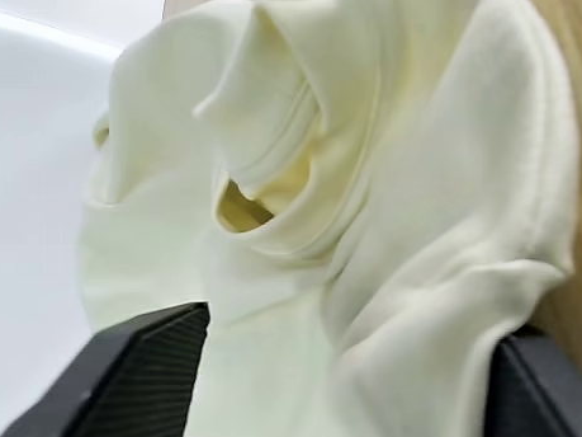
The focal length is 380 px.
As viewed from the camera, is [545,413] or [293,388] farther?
[293,388]

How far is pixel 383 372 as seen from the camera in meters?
0.079

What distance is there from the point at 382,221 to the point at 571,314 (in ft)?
0.157

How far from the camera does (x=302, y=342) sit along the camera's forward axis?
132 millimetres

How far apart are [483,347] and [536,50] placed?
59 mm

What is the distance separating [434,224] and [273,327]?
0.079 meters

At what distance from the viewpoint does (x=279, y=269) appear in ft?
0.442

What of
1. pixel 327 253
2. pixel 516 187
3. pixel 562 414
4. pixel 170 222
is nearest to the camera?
pixel 562 414

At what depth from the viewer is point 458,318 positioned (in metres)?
0.068

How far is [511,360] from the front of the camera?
0.059 m

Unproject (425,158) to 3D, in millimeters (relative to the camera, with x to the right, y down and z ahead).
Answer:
(33, -14, 93)

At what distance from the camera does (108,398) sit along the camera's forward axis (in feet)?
0.199

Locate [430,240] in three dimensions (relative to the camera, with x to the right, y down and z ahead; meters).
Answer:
(0.033, 0.005, 0.087)

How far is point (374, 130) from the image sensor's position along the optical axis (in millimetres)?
106

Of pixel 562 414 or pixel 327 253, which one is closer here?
pixel 562 414

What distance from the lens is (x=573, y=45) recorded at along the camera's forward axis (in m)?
0.083

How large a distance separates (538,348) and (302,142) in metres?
0.077

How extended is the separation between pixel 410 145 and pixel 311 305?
2.42 inches

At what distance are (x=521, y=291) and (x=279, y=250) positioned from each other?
0.246 feet

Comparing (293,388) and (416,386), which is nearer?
(416,386)

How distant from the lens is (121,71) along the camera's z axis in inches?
6.37

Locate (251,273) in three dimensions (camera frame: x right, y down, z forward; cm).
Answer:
(-1.5, 2.1, 14.4)

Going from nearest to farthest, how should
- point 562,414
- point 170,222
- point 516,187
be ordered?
point 562,414, point 516,187, point 170,222
